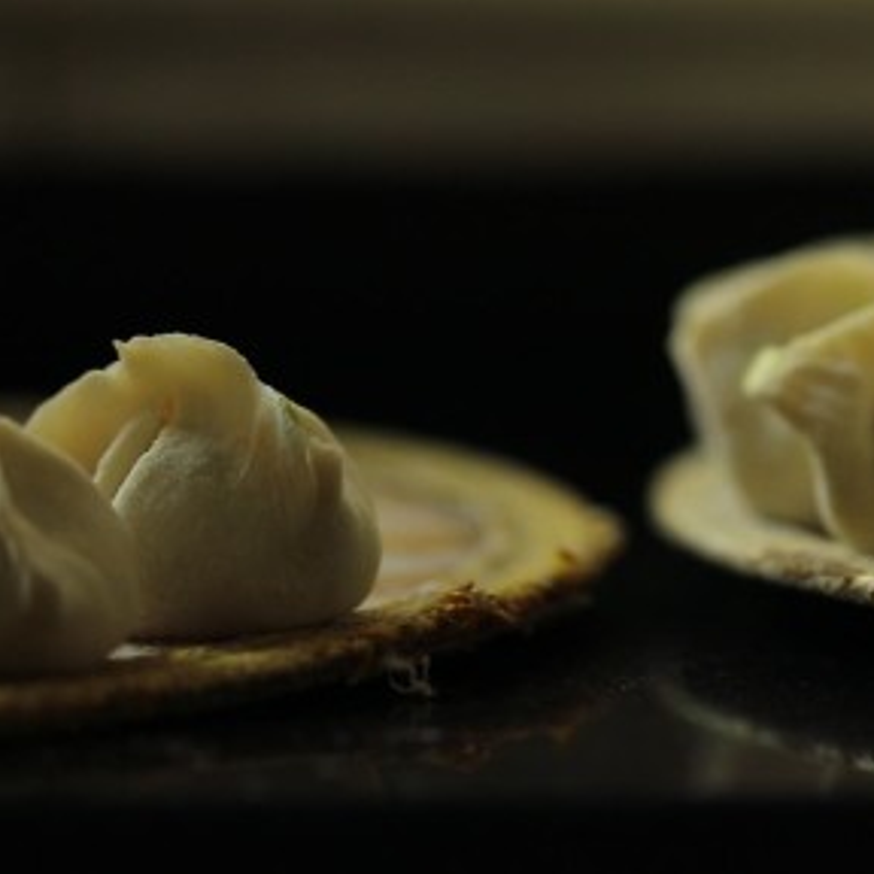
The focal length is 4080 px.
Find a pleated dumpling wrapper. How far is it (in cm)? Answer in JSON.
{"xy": [216, 490], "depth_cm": 61.3}
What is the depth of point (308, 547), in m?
0.62
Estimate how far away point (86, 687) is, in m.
0.58
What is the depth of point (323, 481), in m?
0.62
